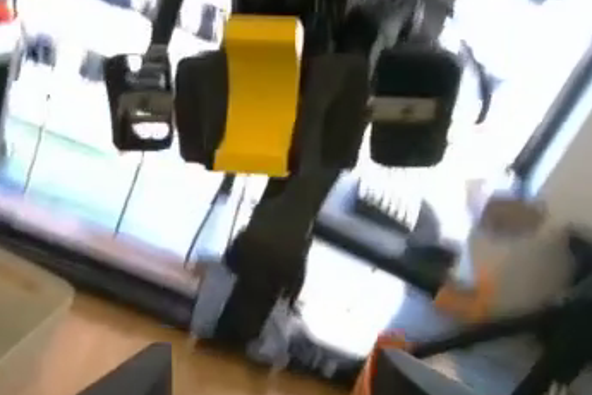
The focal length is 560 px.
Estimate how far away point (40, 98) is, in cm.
328.0
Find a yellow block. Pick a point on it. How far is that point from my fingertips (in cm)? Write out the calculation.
Where the fingertips would meet: at (269, 368), depth ≈ 11.0 cm
Yellow block: at (259, 35), depth ≈ 23.7 cm
Ahead = object depth - fingertip depth = 23.7 - 11.0 = 12.7 cm
Right of the fingertips ≈ 0.8 cm
Down from the fingertips ≈ -12.0 cm
Total distance = sqrt(ahead^2 + right^2 + down^2) = sqrt(12.7^2 + 0.8^2 + (-12.0)^2) = 17.5 cm
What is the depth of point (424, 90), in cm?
29.2
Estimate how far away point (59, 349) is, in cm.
57.9
